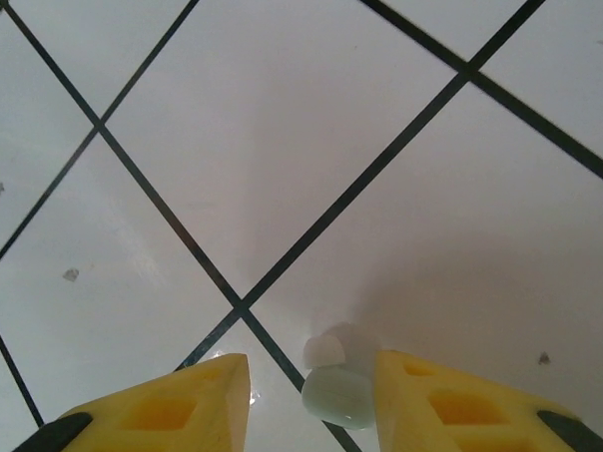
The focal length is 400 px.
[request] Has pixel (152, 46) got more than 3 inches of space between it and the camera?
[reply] Yes.
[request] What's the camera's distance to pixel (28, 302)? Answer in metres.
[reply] 0.167 metres.
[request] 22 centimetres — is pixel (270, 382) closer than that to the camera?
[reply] Yes.
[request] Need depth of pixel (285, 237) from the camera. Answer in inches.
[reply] 5.0 inches.
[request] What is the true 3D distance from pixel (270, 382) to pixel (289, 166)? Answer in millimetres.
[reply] 69 millimetres.
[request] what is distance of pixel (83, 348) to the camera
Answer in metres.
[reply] 0.153 metres.
